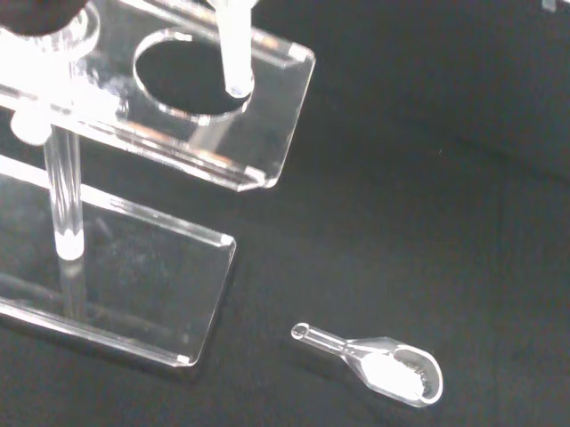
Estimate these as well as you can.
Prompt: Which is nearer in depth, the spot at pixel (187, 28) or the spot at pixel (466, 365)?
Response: spot at pixel (187, 28)

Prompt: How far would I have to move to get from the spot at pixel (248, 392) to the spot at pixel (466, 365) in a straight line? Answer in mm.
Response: 163

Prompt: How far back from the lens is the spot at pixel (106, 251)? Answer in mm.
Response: 361

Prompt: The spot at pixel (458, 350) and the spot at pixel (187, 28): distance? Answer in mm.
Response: 300

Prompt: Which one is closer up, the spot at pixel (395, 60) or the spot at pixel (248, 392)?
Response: spot at pixel (248, 392)

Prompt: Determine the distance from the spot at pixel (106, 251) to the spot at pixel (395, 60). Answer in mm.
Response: 353

